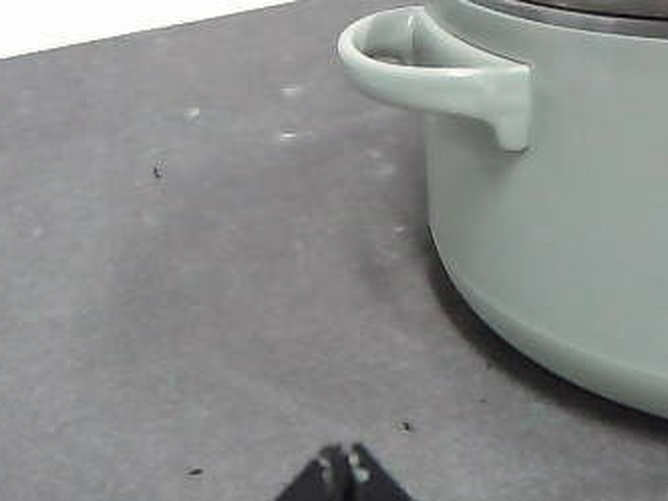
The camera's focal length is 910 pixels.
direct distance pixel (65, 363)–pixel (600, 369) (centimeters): 21.2
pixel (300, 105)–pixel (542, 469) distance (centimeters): 34.2
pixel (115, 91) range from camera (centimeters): 64.5
